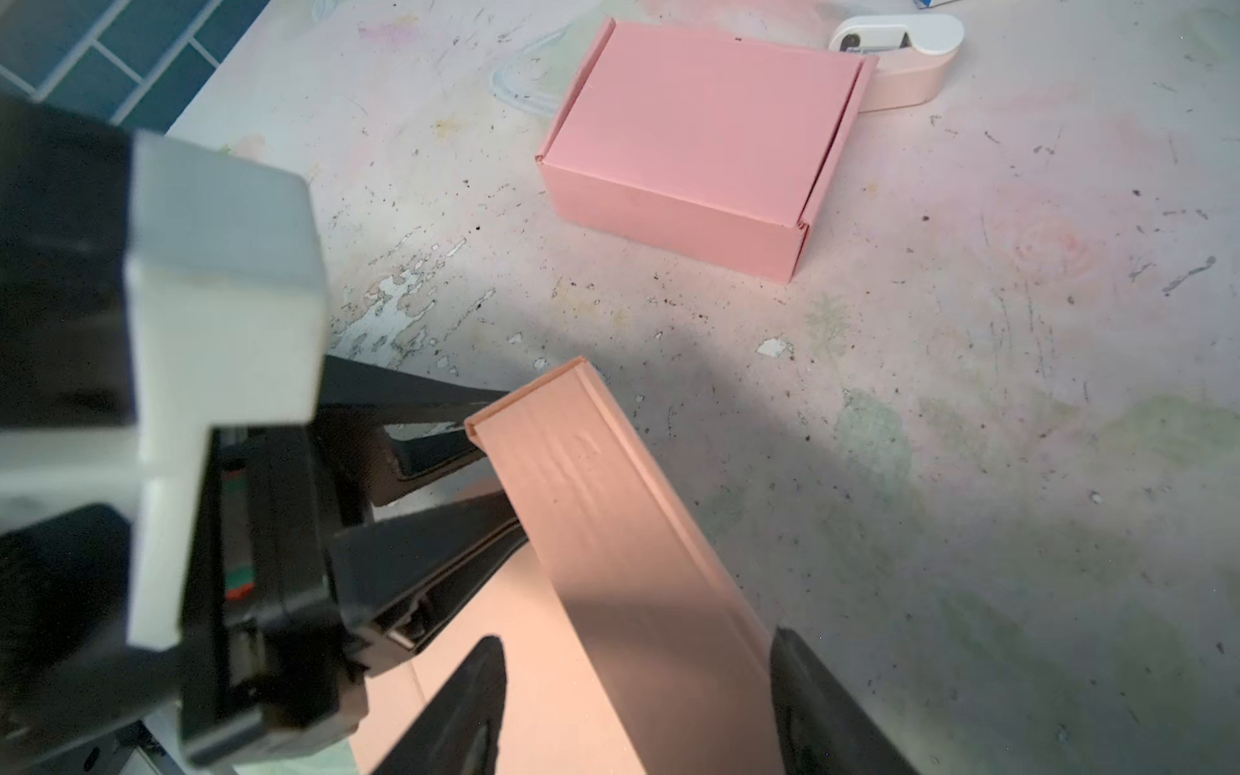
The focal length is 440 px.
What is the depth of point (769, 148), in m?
0.218
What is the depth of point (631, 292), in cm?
25.8
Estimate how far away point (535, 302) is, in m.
0.269
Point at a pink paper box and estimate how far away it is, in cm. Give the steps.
Position in the image: (691, 152)
Endpoints: (567, 93), (833, 171)
Size in the image = √((833 - 567)² + (171 - 93)²) = 277 px
Actual size ≈ 15.4 cm
Distance = focal length · actual size / size in the image = 440 · 15.4 / 277 = 24.5 cm
